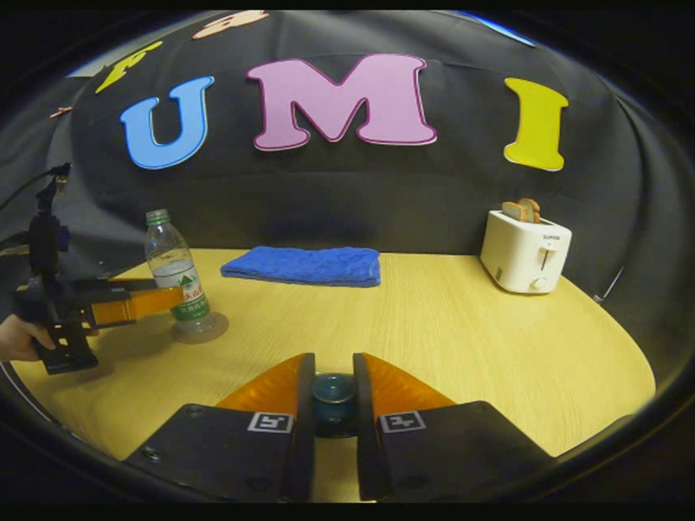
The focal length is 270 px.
**Question:** Say the depth of pixel 239,356.
**Answer:** 12.0 inches

**Question:** Estimate how far from the lens pixel 391,247 is.
**Answer:** 26.2 inches

**Question:** Find the depth of pixel 539,298.
**Answer:** 17.3 inches

**Question:** Measure the straight-line distance from the glazed teacup lid @ 333,389 to pixel 442,377.
**Answer:** 8.8 inches

**Question:** how much farther is pixel 510,139 compared to the glazed teacup lid @ 333,389
**Answer:** 13.4 inches

**Question:** What's the depth of pixel 182,276 in this frame?
**Answer:** 11.9 inches

